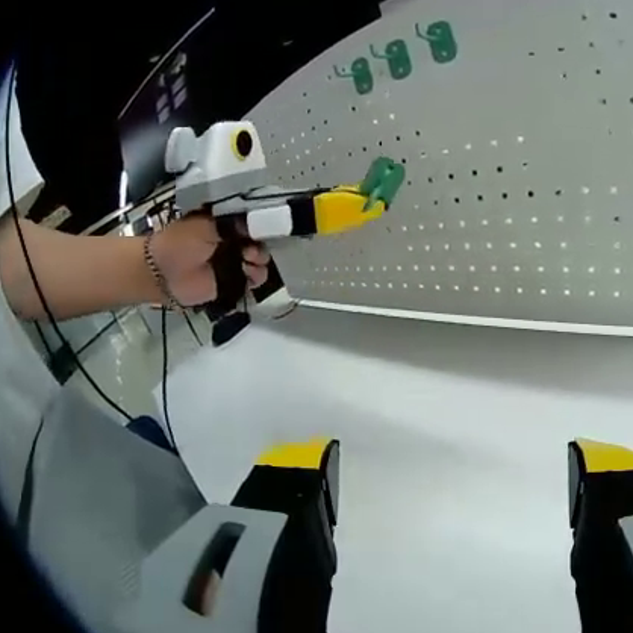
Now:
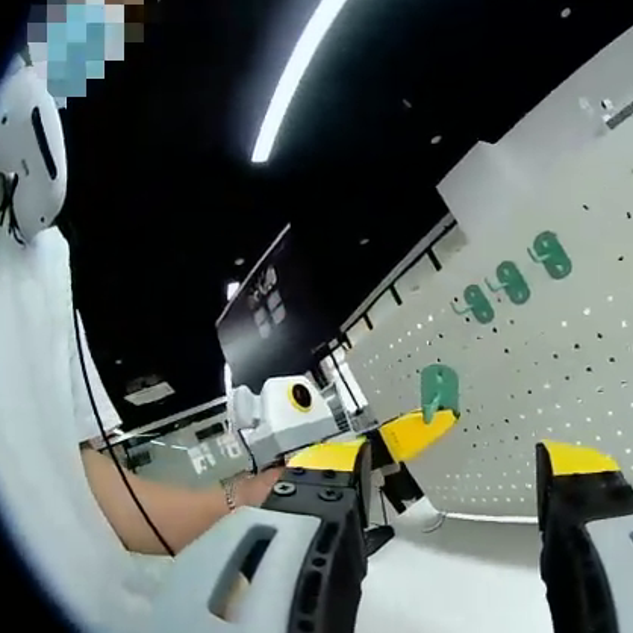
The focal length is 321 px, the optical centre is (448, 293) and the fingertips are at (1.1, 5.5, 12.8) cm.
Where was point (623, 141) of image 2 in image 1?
out of view
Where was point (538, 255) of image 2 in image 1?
[426, 34]
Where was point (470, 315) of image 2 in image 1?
[351, 84]
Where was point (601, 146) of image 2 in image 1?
out of view
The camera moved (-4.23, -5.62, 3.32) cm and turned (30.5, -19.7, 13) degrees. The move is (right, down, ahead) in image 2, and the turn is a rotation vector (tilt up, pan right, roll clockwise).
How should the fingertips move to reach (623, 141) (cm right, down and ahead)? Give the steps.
Same point in image 1: out of view, so can't triangulate
Depth: about 21.4 cm
Right of the camera: about 14.4 cm
Down from the camera: about -12.5 cm
From the fingertips = (right, down, depth) - fingertips = (14.4, -12.5, 21.4) - (1.1, 5.5, 12.8) = (13.3, -18.0, 8.6) cm
Would the fingertips close on that exact spot? no
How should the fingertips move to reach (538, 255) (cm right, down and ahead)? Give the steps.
Same point in image 1: (426, 34)
Lens distortion: too large to triangulate
Depth: about 29.0 cm
Right of the camera: about 8.4 cm
Down from the camera: about -3.6 cm
From the fingertips = (right, down, depth) - fingertips = (8.4, -3.6, 29.0) - (1.1, 5.5, 12.8) = (7.3, -9.1, 16.2) cm
Would the fingertips close on that exact spot? no
